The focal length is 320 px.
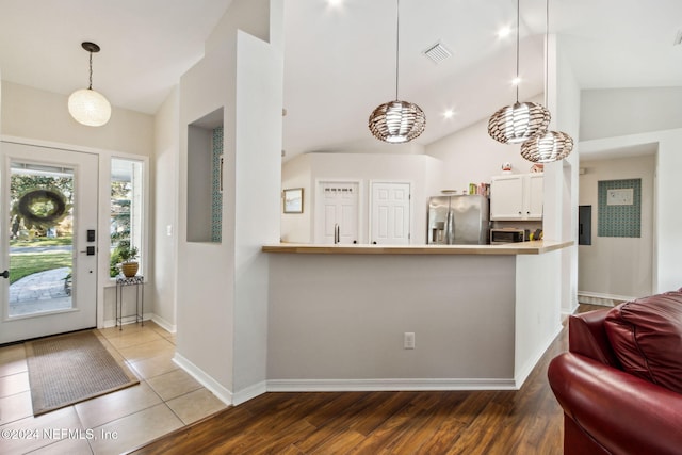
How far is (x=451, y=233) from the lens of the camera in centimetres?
544

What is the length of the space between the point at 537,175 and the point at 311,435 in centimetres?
484

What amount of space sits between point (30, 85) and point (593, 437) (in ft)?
16.4

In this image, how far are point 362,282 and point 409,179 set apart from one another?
3.95 meters

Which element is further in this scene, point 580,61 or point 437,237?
point 437,237

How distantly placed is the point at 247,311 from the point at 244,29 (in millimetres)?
2205

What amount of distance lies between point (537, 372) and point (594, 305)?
3529 mm

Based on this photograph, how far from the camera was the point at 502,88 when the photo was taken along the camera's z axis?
4.91 m

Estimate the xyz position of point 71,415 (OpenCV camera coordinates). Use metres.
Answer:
(-1.70, 1.18, 2.00)

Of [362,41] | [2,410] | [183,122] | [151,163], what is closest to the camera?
[2,410]

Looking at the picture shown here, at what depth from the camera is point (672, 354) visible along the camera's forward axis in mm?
1030

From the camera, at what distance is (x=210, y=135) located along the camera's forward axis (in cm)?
285

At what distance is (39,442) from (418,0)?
13.9 ft

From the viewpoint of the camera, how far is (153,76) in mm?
3264

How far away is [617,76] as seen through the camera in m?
4.34

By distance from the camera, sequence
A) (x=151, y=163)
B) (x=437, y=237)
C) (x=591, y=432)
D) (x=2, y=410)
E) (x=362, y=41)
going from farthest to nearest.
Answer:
(x=437, y=237), (x=151, y=163), (x=362, y=41), (x=2, y=410), (x=591, y=432)

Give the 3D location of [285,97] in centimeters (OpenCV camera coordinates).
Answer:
(-71, -164, 402)

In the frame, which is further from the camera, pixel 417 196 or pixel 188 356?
pixel 417 196

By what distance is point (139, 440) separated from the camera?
69.9 inches

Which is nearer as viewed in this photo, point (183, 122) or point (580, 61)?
point (183, 122)

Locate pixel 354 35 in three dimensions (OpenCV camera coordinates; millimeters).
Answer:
(133, -1916, 3176)

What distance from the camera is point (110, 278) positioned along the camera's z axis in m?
3.70

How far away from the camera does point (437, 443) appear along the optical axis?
1.76m
